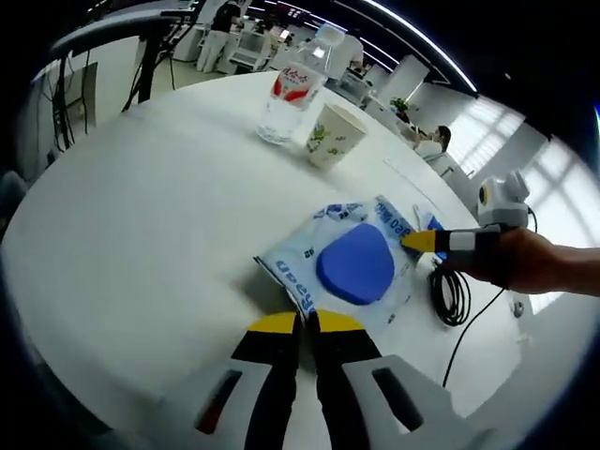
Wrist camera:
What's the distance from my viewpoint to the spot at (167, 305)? about 96 mm
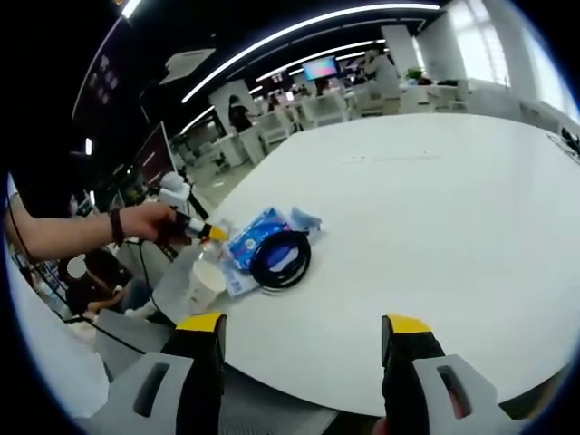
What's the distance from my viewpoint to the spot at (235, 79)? about 3580 mm
